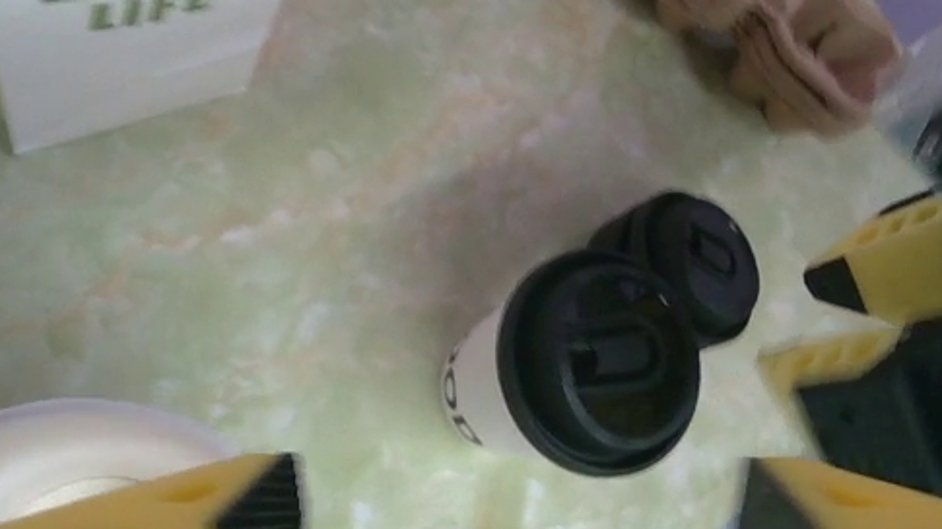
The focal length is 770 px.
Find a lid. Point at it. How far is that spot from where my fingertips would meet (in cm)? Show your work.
Where the fingertips would meet: at (517, 444), depth ≈ 9.5 cm
Lid: at (597, 352), depth ≈ 28.5 cm
Ahead = object depth − fingertip depth = 28.5 − 9.5 = 19.0 cm
Right of the fingertips ≈ 3.2 cm
Down from the fingertips ≈ 2.5 cm
Straight-line distance = √(ahead² + right² + down²) = √(19.0² + 3.2² + 2.5²) = 19.4 cm
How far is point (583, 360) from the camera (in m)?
0.281
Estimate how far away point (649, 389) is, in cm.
29.1
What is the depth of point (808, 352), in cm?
24.1
